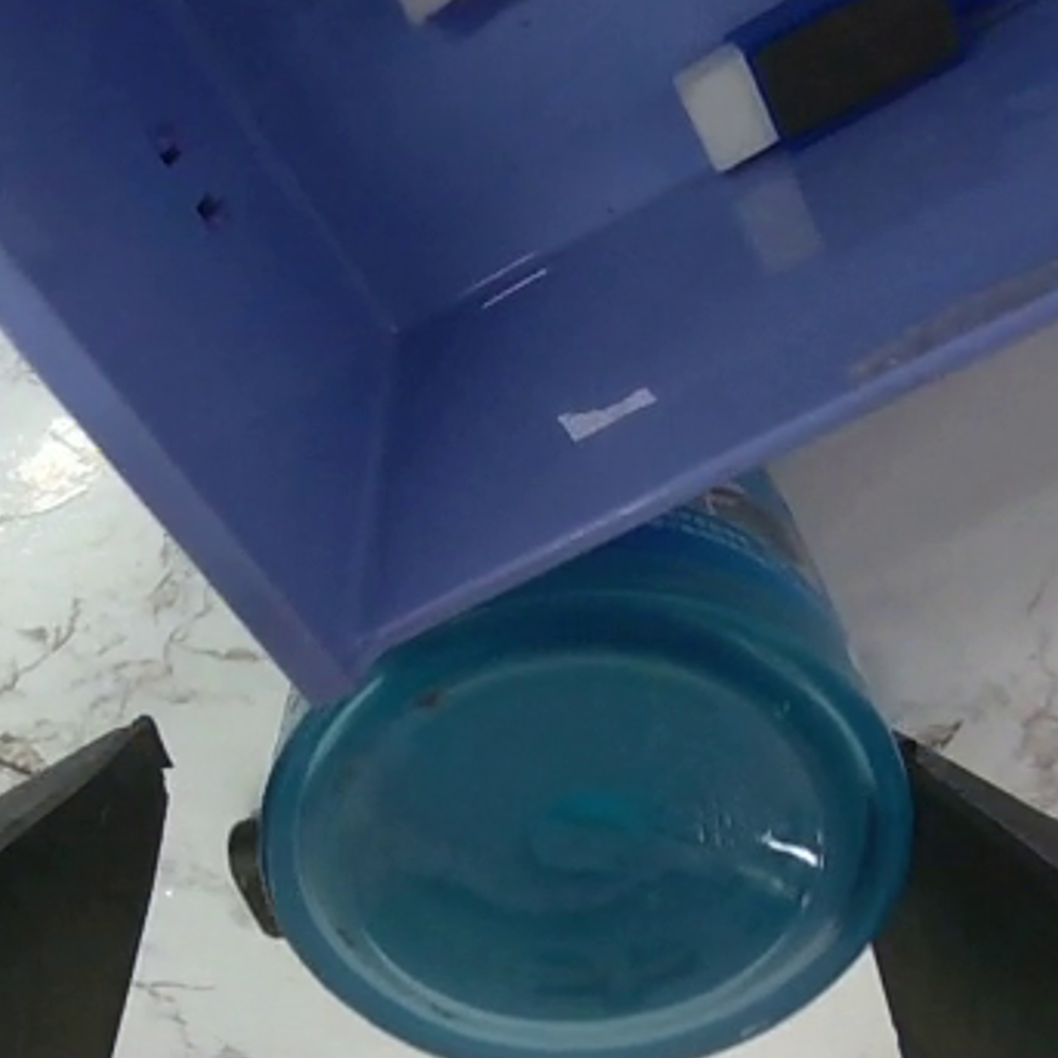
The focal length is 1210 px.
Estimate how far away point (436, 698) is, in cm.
10.6
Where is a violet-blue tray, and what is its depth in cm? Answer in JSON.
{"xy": [306, 257], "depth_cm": 14.2}
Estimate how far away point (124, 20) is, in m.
0.12
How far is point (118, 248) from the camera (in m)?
0.10
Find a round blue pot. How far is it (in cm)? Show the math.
Pixel: (584, 843)
Opposite edges: (311, 970), (868, 698)
Size in the image = √((868 − 311)² + (970 − 698)²) = 620 px
Real size ≈ 6.2 cm
Depth = focal length × real size / size in the image = 1210 × 6.2 / 620 = 12.1 cm
